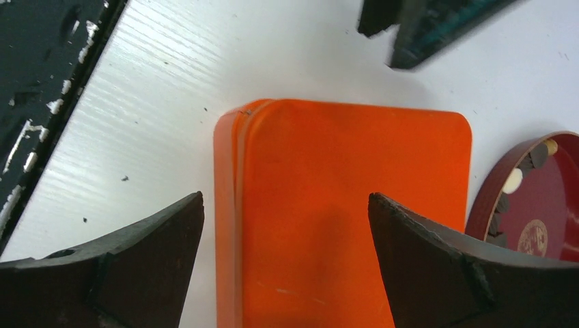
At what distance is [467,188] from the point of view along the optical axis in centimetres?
22.4

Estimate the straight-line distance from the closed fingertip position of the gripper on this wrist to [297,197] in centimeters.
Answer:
1.3

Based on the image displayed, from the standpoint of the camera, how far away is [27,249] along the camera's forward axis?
16.6 centimetres

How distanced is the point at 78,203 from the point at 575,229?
60.6cm

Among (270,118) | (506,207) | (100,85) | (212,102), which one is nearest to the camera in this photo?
(270,118)

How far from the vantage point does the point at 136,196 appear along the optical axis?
187 millimetres

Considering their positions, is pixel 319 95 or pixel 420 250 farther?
pixel 319 95

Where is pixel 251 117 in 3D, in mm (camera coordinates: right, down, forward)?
(-18, -23, 147)

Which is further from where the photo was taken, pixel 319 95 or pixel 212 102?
pixel 319 95

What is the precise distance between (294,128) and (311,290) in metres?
0.093

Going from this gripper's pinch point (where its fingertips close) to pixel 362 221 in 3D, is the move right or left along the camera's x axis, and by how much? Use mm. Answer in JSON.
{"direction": "right", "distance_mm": 48}

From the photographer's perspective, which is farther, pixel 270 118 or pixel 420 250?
pixel 270 118

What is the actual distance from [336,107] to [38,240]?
0.186 metres

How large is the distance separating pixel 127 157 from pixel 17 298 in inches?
5.73

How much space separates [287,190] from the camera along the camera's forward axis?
6.21 inches

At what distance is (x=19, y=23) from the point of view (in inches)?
6.14

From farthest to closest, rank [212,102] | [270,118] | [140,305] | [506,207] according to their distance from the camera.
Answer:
1. [506,207]
2. [212,102]
3. [270,118]
4. [140,305]

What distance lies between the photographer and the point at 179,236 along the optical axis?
0.116 meters

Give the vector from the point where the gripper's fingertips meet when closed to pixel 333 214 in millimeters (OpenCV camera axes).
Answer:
(28, 12, 23)

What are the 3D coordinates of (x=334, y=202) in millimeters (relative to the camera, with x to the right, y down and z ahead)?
(27, 22, 172)

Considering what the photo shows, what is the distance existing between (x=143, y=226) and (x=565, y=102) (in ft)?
1.746

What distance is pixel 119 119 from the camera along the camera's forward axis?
0.180 meters

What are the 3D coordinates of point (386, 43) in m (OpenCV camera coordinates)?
(0.088, -0.109, 0.262)

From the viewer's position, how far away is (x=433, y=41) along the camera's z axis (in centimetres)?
11.0

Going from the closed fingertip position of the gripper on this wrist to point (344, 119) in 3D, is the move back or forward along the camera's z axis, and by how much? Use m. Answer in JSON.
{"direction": "forward", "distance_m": 0.020}

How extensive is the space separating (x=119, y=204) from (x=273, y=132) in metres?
0.111

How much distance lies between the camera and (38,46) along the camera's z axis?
0.160m
